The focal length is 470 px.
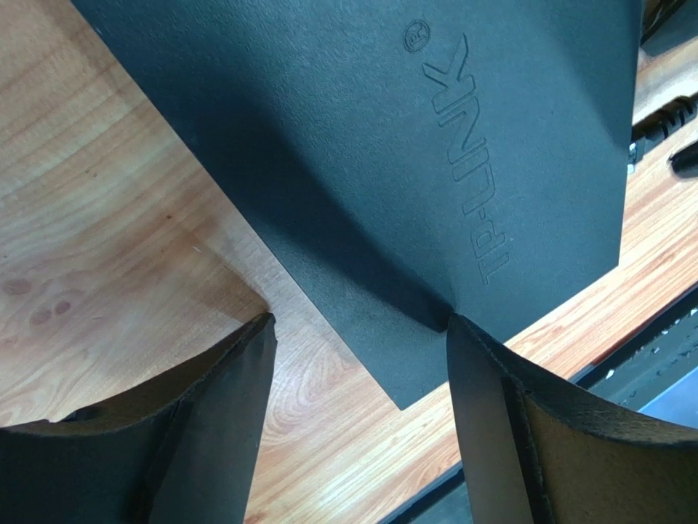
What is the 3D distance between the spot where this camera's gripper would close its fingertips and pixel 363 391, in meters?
0.065

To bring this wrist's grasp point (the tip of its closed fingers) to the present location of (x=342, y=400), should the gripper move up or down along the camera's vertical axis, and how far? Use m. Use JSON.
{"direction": "down", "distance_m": 0.039}

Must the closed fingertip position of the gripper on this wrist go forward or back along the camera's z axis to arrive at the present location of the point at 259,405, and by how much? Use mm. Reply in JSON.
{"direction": "back", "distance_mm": 22}

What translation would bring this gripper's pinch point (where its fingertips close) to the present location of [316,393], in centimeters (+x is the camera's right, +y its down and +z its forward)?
(-1.6, 3.2, 4.0)

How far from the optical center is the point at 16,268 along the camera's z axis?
108 millimetres

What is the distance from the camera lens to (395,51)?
3.42 inches

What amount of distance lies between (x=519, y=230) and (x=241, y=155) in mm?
84

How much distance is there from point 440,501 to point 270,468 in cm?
18.7

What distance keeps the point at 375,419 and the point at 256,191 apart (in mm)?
161

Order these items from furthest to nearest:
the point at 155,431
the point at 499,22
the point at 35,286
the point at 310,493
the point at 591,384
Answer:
the point at 591,384, the point at 310,493, the point at 35,286, the point at 499,22, the point at 155,431

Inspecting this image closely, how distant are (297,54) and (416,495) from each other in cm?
31.3

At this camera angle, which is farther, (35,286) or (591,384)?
(591,384)

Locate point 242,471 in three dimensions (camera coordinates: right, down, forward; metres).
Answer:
(-0.025, 0.049, 0.110)

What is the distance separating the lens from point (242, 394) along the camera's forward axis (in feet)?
0.354

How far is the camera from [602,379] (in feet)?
1.072

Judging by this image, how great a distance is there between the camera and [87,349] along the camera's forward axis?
5.10 inches

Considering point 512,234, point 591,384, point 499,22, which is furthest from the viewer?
point 591,384

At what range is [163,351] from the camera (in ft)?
0.464

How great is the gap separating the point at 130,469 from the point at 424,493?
0.308 meters

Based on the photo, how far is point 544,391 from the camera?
3.37 inches

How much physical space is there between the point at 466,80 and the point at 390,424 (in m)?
0.182

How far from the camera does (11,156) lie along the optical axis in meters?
0.093

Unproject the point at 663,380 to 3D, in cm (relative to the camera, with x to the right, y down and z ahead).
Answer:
(26.1, 9.9, 38.0)

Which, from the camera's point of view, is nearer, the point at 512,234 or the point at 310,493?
the point at 512,234

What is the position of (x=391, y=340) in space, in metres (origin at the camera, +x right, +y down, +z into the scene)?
(0.013, 0.024, 0.143)

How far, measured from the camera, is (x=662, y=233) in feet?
0.756

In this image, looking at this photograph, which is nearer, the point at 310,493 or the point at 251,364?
the point at 251,364
